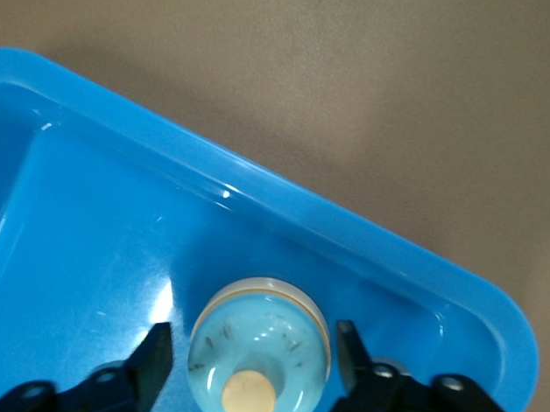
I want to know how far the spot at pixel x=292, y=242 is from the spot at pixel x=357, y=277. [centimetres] My estimate is 3.5 cm.
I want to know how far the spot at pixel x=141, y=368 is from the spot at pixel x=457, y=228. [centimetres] My estimate is 14.5 cm.
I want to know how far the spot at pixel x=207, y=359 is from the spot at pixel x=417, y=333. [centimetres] My estimate is 9.6 cm.
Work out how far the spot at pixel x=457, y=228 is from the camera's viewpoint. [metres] 0.156 m or so.
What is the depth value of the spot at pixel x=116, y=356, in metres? 0.169 m.
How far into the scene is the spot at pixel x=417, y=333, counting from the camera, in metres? The depth is 0.156 m.
